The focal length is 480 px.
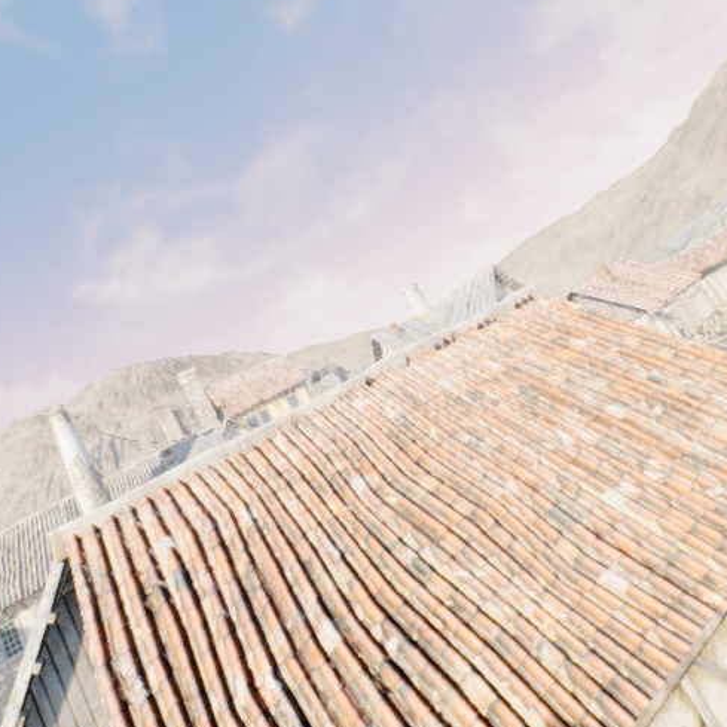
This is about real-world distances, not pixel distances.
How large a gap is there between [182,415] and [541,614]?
2885 inches

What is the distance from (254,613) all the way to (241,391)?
107 feet

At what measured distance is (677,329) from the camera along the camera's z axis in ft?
80.1

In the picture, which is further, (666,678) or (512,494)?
(512,494)

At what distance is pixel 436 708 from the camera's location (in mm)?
3539

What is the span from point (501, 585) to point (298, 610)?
171 cm

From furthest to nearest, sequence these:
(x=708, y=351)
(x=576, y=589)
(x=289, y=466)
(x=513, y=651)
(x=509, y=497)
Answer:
(x=708, y=351)
(x=289, y=466)
(x=509, y=497)
(x=576, y=589)
(x=513, y=651)

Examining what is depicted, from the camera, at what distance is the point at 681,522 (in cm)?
457

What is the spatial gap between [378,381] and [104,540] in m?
3.76

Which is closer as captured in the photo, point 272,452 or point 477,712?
point 477,712

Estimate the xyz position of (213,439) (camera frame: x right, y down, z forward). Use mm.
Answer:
(-7906, 3933, 24683)

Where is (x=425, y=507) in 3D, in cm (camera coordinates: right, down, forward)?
(61, 143, 492)

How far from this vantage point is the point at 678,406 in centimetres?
578

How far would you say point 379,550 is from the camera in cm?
450

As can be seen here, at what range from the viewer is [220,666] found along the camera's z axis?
3798 millimetres

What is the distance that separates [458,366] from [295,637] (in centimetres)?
405

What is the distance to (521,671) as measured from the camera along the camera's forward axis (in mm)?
3672

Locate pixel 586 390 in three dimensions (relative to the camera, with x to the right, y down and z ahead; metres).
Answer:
(2.79, 0.32, 6.22)

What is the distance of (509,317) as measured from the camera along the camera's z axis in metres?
7.89

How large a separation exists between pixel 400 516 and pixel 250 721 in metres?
2.02

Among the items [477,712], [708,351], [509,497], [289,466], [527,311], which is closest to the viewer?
[477,712]

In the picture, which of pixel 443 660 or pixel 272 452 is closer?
pixel 443 660

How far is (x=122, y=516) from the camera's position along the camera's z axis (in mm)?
5110
